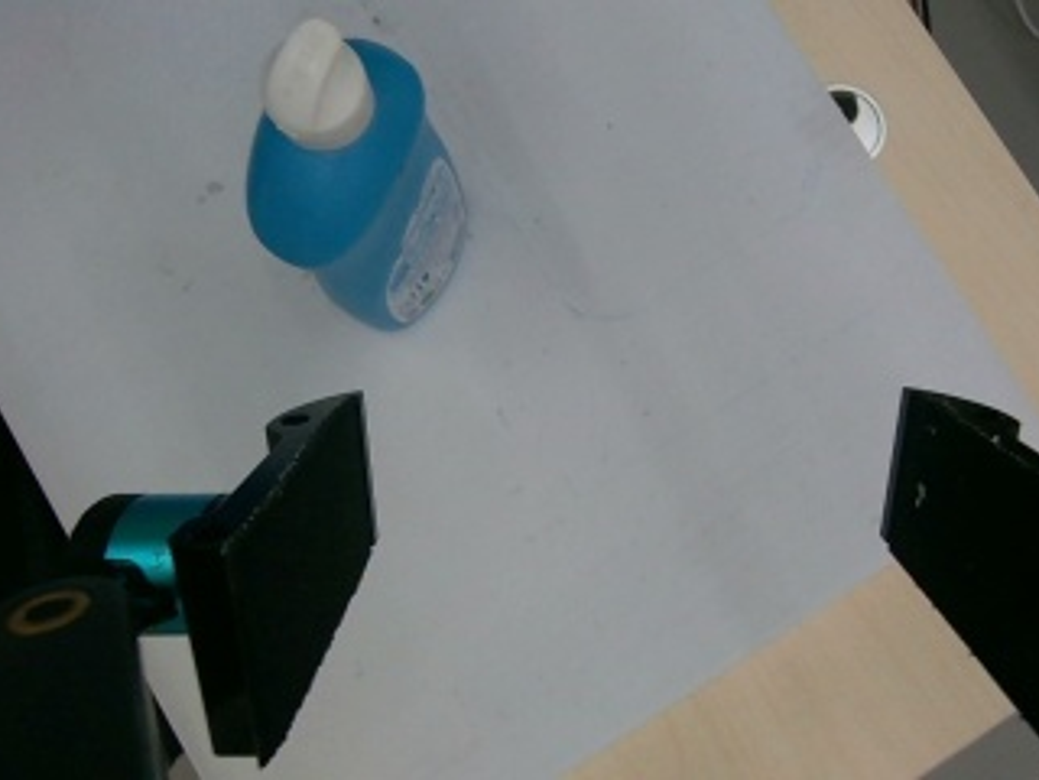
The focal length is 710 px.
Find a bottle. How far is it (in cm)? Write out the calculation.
Location: (355, 199)
Edge pixels: (297, 266), (421, 79)
Size in pixels = √((421 - 297)² + (266 - 79)²) = 224 px
Actual size ≈ 8.0 cm
Depth = focal length · actual size / size in pixels = 710 · 8.0 / 224 = 25.4 cm
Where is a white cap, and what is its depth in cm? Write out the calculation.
Location: (319, 92)
Edge pixels: (280, 128), (356, 52)
Size in pixels = √((356 - 280)² + (128 - 52)²) = 107 px
Actual size ≈ 3.3 cm
Depth = focal length · actual size / size in pixels = 710 · 3.3 / 107 = 21.9 cm
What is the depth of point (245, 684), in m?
0.068
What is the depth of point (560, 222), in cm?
40.7
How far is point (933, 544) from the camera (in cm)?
9.3
